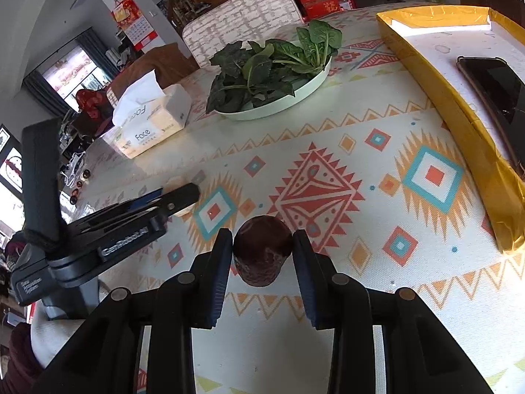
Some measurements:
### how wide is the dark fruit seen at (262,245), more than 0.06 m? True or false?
False

